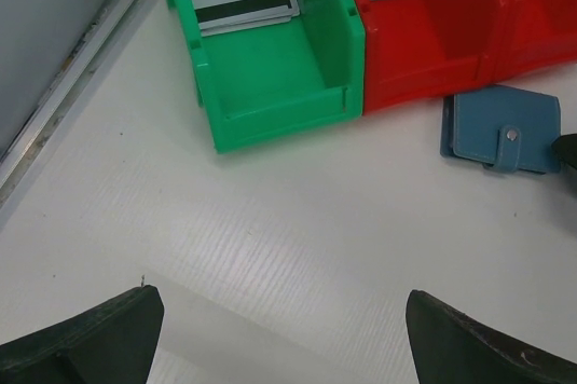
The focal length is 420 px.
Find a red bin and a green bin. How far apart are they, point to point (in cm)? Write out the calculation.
Red bin: pixel (434, 39), depth ≈ 38.6 cm
Green bin: pixel (271, 82), depth ≈ 35.9 cm
Difference across the image ≈ 15.7 cm
Depth difference = 38.6 - 35.9 = 2.7 cm
Straight-line distance = √(difference across the image² + depth difference²) = √(15.7² + 2.7²) = 15.9 cm
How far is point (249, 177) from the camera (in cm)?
34.7
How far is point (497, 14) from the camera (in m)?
0.321
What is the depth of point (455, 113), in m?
0.363
